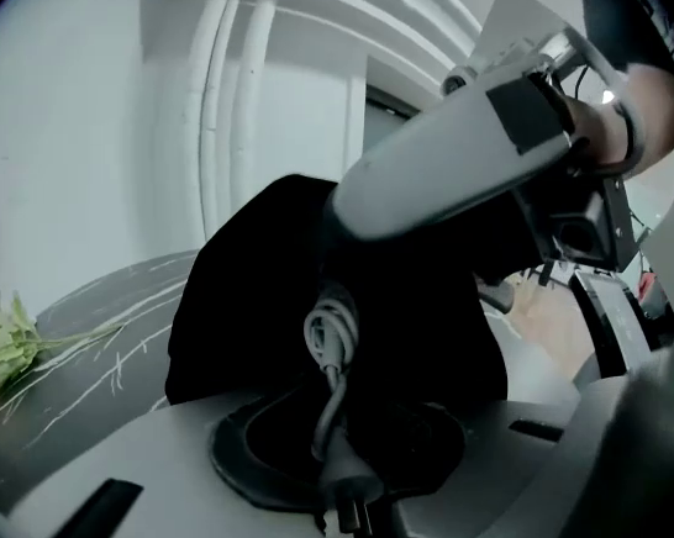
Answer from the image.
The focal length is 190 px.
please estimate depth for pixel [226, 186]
roughly 58.1 cm
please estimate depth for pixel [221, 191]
roughly 57.7 cm
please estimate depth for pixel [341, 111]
roughly 85.1 cm
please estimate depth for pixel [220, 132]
roughly 50.2 cm
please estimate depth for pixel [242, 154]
roughly 55.5 cm
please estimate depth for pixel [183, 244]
roughly 56.9 cm
